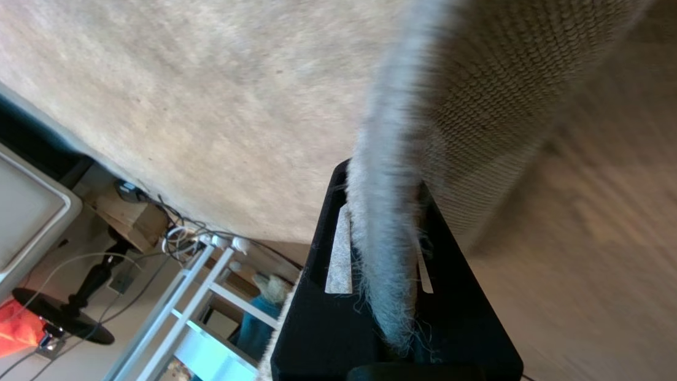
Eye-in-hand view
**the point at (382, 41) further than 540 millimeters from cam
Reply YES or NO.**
NO.

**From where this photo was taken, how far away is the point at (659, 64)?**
About 189 millimeters.

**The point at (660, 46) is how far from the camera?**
About 182 millimeters.

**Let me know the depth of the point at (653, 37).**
About 181 millimeters.

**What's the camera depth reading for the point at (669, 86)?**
About 194 millimeters.

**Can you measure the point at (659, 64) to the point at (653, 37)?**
About 16 millimeters.

